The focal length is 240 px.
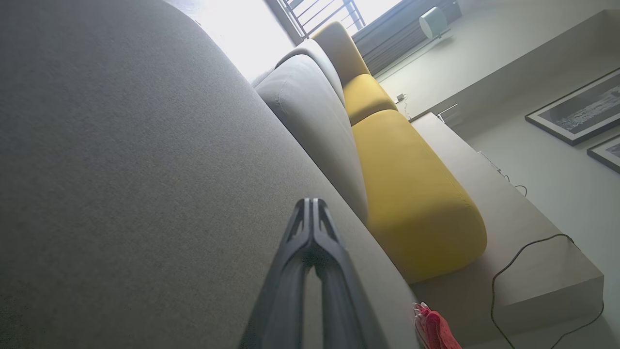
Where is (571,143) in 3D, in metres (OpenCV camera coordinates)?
(1.395, -0.130, 1.181)

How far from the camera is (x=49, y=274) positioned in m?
0.115

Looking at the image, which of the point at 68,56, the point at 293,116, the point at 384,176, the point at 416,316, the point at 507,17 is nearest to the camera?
the point at 68,56

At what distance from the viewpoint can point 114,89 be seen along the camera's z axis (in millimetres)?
189

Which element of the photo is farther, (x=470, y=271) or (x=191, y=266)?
(x=470, y=271)

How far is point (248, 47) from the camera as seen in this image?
62.92 inches

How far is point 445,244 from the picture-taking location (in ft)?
2.652

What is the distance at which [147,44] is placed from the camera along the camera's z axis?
25.3 centimetres

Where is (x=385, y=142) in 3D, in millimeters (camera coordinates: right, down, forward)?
(399, -129, 1226)

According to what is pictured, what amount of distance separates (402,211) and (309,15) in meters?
3.176

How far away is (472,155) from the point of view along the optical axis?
1.250 metres

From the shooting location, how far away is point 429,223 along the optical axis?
30.94 inches

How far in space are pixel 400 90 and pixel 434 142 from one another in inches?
40.90

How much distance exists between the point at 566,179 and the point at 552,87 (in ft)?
2.852

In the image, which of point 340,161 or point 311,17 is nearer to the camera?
point 340,161

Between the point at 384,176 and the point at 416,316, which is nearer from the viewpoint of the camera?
the point at 416,316

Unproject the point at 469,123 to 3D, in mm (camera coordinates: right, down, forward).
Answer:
(1223, -334, 1772)

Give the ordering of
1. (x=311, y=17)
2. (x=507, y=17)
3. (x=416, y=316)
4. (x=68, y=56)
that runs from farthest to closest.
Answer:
(x=311, y=17)
(x=507, y=17)
(x=416, y=316)
(x=68, y=56)

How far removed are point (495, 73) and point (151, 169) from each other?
2169mm

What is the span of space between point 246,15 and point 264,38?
0.698 ft

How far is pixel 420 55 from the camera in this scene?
9.022 feet

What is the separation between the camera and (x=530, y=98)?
1.583 metres
